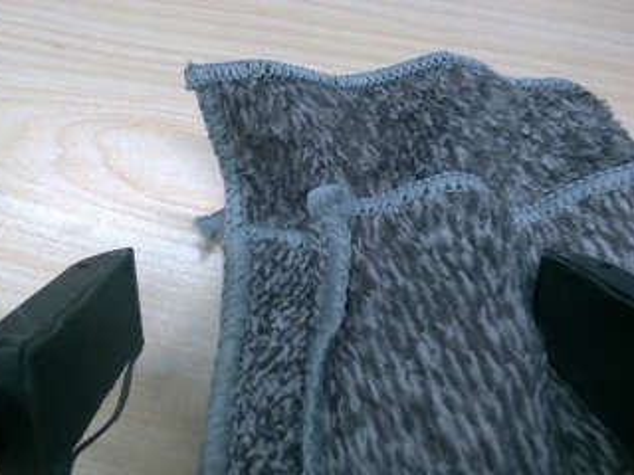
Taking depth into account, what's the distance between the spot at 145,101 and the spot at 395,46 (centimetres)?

10.3 centimetres

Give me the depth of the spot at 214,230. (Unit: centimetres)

12.2 centimetres

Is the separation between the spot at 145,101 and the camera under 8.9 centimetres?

no

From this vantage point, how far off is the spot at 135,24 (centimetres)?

17.4 centimetres

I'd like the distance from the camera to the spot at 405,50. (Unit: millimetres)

179 millimetres

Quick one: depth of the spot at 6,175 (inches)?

5.0 inches

